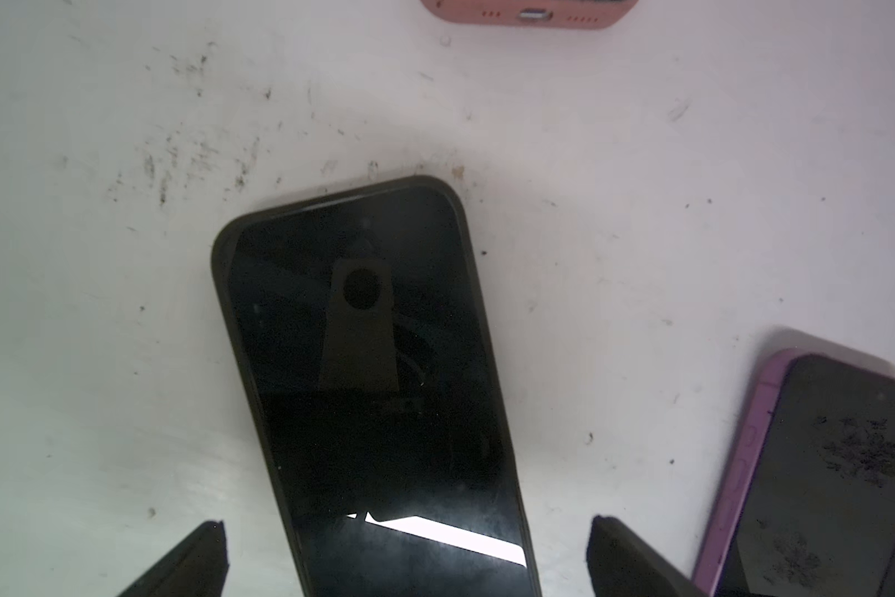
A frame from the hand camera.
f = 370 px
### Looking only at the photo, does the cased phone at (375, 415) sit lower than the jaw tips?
no

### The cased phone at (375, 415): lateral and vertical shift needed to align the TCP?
1.1 cm to the left; 1.4 cm up

